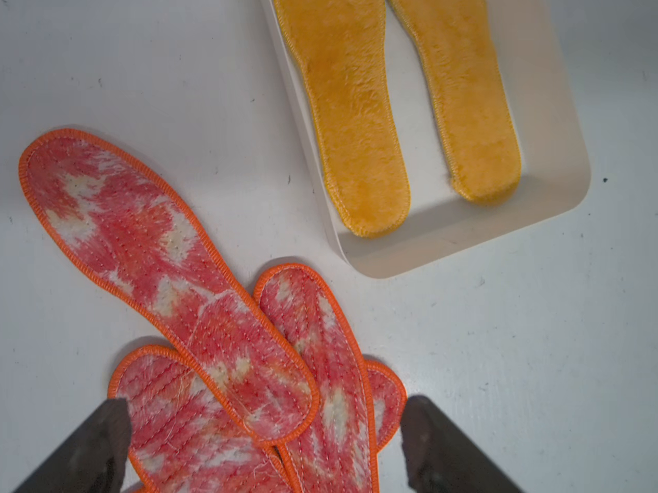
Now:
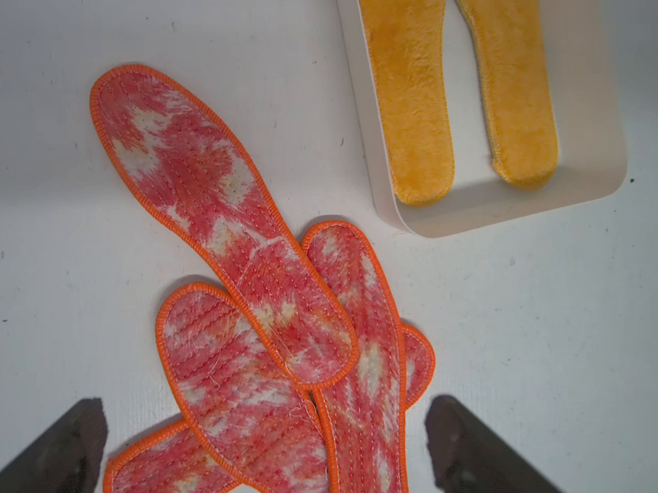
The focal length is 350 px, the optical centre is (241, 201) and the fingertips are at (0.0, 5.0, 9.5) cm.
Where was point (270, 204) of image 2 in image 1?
[216, 257]
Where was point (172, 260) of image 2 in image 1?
[121, 324]
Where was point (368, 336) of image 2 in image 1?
[331, 380]
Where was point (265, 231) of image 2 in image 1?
[212, 286]
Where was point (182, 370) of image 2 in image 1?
[138, 439]
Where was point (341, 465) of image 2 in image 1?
out of view
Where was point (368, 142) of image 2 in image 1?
[314, 179]
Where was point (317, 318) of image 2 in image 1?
[273, 371]
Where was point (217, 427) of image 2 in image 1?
[180, 492]
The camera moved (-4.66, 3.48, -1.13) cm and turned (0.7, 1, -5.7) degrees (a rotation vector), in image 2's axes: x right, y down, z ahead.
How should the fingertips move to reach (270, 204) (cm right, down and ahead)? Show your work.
Match in image 1: (216, 257)
Lens distortion: small
Corrected for the turn = (216, 257) rotated by (-0.7, -1, 5.7) degrees = (204, 258)
Disparity in x = 204 - 270 = -66 px
Pixels from centre = 204 - 241 = -37 px
Depth = (focal length · move right - pixels from centre · move ahead) / disparity = (350 · (-4.66) - (-37) · (-1.13)) / (-66) = (-1631 - 41.81) / (-66) = -1672.81 / (-66) = 25.3 cm
Right of the camera = (x - centre x) · depth / focal length = (270 - 241) · 25.3 / 350 = 2.1 cm
Down from the camera = (y - centre y) · depth / focal length = (204 - 201) · 25.3 / 350 = 0.2 cm
Offset = (right, down, depth) - fingertips = (2.1, 0.2, 25.3) - (0.0, 5.0, 9.5) = (2.1, -4.8, 15.8) cm
Between the fingers? no
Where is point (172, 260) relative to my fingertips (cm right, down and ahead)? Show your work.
Match in image 1: (121, 324)
Lens distortion: small
Corrected for the turn = (121, 324) rotated by (-0.7, -1, 5.7) degrees = (102, 317)
Disparity in x = 102 - 172 = -70 px
Pixels from centre = 102 - 241 = -139 px
Depth = (focal length · move right - pixels from centre · move ahead) / disparity = (350 · (-4.66) - (-139) · (-1.13)) / (-70) = (-1631 - 157.07) / (-70) = -1788.07 / (-70) = 25.5 cm
Right of the camera ≈ -5.1 cm
Down from the camera ≈ 4.1 cm
Offset = (right, down, depth) - fingertips = (-5.1, 4.1, 25.5) - (0.0, 5.0, 9.5) = (-5.1, -0.9, 16.0) cm
Between the fingers? no
